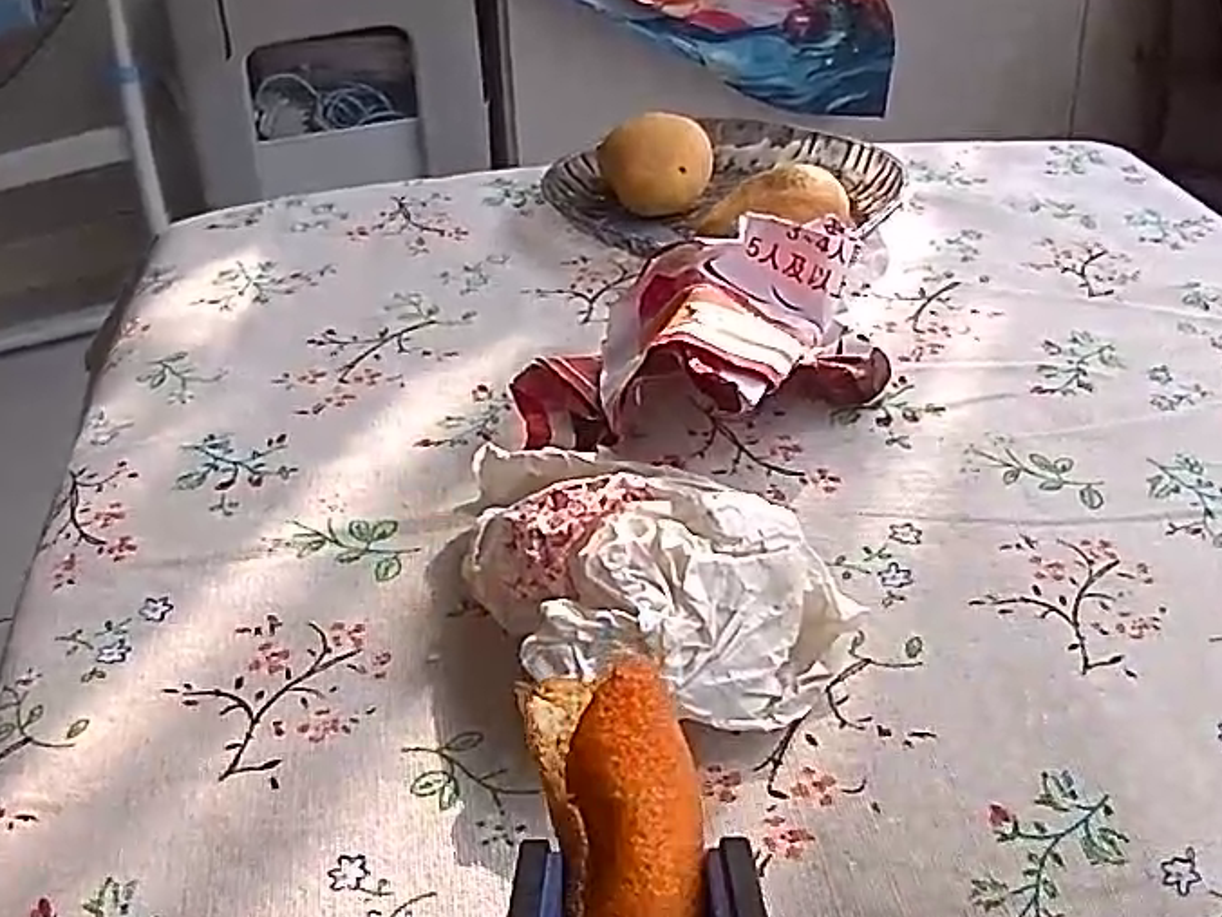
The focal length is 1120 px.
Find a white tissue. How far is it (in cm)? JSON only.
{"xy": [590, 557], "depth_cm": 23.5}
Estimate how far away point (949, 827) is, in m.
0.220
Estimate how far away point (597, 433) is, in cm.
30.8
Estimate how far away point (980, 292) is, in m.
0.401
